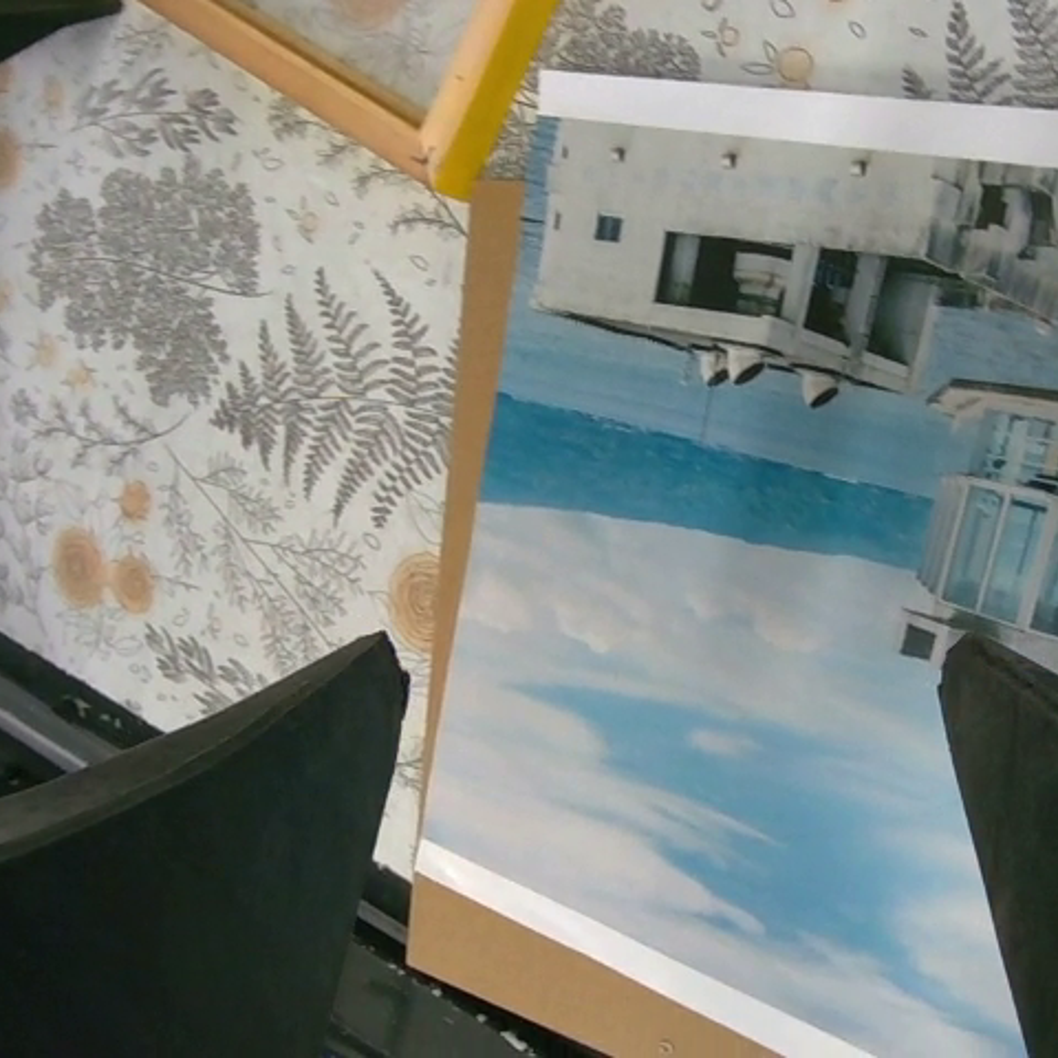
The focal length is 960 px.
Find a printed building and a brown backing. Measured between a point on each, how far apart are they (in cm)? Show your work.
Printed building: at (765, 254), depth ≈ 29.2 cm
Brown backing: at (474, 948), depth ≈ 36.5 cm
Gap in the image plane ≈ 26.6 cm
Depth gap = 36.5 - 29.2 = 7.3 cm
Distance = √(gap in the image plane² + depth gap²) = √(26.6² + 7.3²) = 27.6 cm
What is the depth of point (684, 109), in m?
0.297
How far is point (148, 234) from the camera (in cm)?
41.7
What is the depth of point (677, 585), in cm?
31.5
